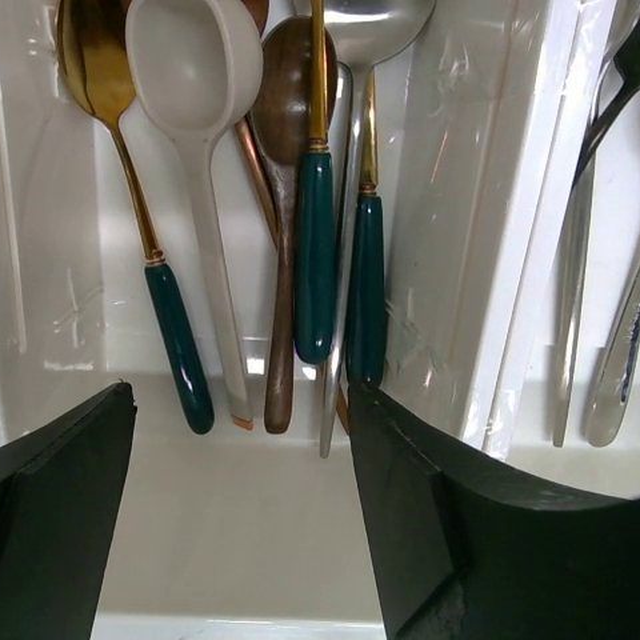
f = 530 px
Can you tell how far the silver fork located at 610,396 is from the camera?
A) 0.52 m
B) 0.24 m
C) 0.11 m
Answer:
B
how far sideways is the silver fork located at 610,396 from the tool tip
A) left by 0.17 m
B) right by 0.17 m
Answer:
B
